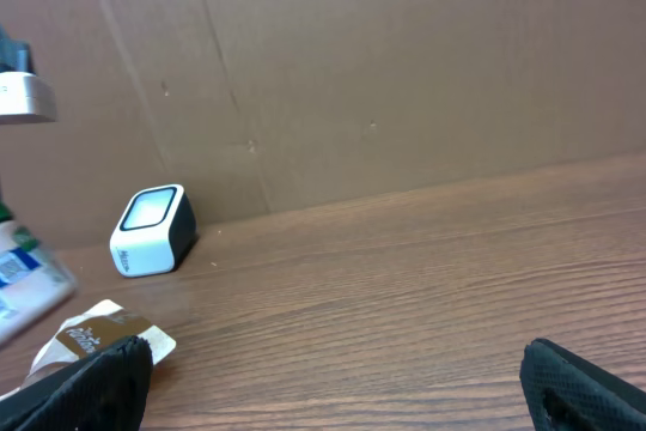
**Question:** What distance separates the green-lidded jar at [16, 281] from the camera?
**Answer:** ~223 mm.

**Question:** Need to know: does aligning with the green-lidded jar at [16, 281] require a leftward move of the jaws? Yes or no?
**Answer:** Yes.

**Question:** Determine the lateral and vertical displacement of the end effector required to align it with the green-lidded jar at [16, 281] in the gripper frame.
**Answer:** Left 188 mm, then down 57 mm.

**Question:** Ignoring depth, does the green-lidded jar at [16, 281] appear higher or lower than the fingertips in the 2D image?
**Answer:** Higher.

